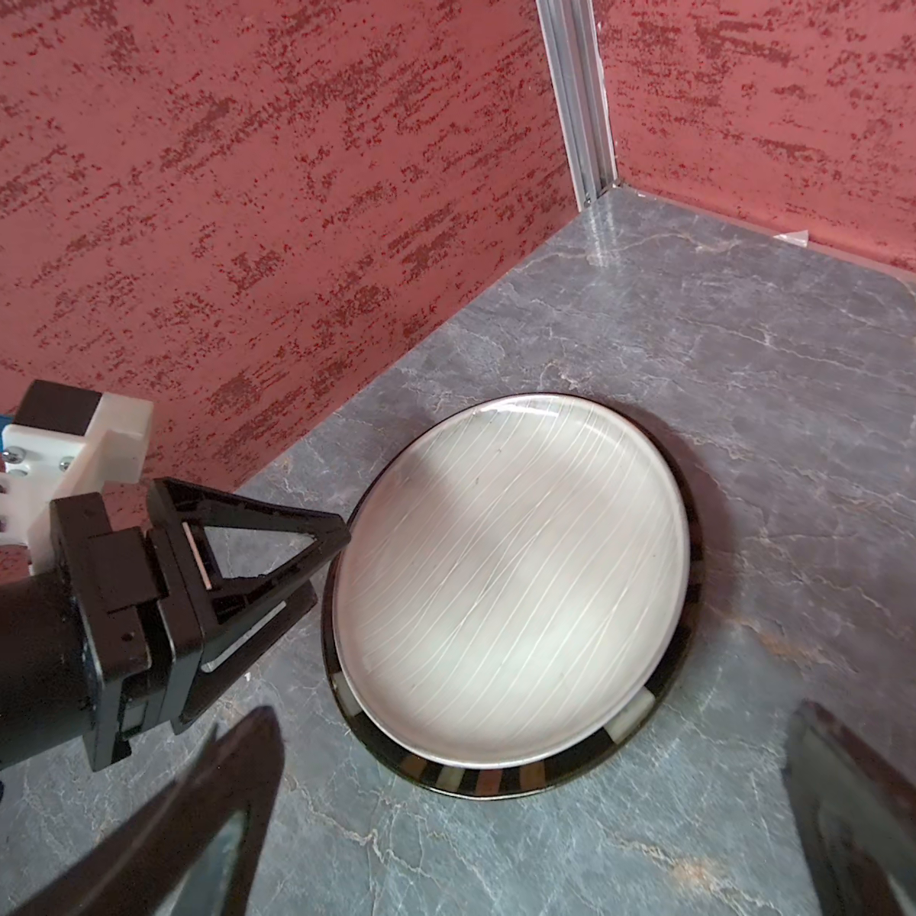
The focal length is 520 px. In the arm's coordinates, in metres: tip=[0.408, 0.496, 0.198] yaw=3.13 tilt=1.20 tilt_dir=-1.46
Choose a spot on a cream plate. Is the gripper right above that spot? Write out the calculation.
Cream plate: at (511, 577)
Where the gripper would land: (639, 844)
Offset right in the image: about -0.048 m
Offset up in the image: about 0.110 m
Image right, in the arm's axes = (cos(yaw), sin(yaw)) = (cos(3.13), sin(3.13)) = (-1.000, 0.012)
Image up, in the arm's axes = (-sin(yaw), cos(yaw)) = (-0.012, -1.000)
Move = offset right * image right + offset up * image up = -0.048 * (-1.000, 0.012) + 0.110 * (-0.012, -1.000) = (0.047, -0.111) m
Goal = tip + move = (0.408, 0.496) + (0.047, -0.111) = (0.455, 0.385) m
Distance to move = sqrt(0.047^2 + (-0.111)^2) = 0.121 m
Lined up (within 0.02 m)? 0.121 >= 0.02, so no
